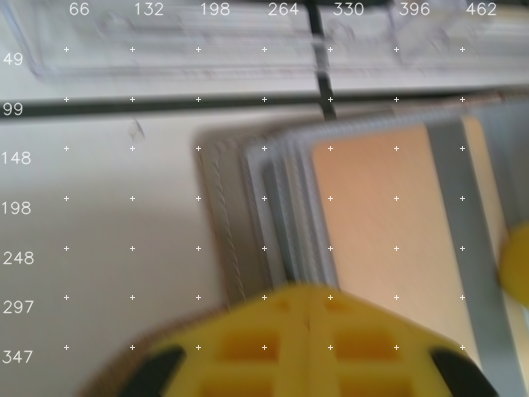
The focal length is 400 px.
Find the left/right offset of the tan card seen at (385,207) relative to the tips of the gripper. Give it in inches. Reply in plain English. Looks like 0.8 inches right.
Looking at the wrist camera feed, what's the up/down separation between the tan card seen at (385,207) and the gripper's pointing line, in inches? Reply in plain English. Estimate: 0.7 inches up.
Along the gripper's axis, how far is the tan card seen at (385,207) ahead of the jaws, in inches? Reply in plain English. Something like 0.6 inches.
